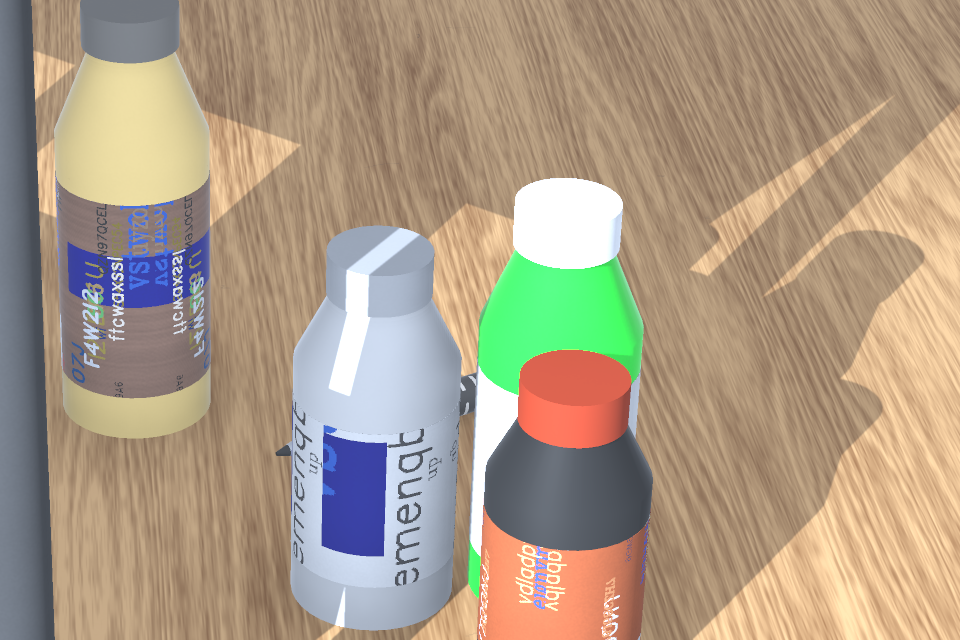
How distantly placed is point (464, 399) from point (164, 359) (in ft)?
0.323

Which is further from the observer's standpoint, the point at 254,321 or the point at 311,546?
the point at 254,321

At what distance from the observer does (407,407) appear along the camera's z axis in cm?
81.7

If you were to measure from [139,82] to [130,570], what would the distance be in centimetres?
14.7

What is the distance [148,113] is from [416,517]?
0.154m

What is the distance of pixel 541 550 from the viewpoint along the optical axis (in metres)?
0.787

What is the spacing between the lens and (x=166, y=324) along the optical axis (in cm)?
92.1

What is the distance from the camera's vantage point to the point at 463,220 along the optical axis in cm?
107.9

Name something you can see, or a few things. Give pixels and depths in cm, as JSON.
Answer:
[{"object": "bottle", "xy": [566, 508], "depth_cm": 78.1}]

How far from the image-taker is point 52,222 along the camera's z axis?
3.493 feet

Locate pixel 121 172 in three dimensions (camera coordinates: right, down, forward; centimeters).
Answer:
(-10.9, -4.5, 89.2)

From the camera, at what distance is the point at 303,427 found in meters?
0.831

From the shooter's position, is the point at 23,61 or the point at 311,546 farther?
the point at 311,546

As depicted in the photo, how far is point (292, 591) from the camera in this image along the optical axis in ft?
2.842

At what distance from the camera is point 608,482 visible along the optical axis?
30.83 inches

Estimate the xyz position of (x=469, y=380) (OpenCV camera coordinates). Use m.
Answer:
(-0.003, 0.020, 0.955)

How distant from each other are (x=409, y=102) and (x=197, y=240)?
0.264 meters

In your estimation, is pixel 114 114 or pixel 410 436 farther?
pixel 114 114
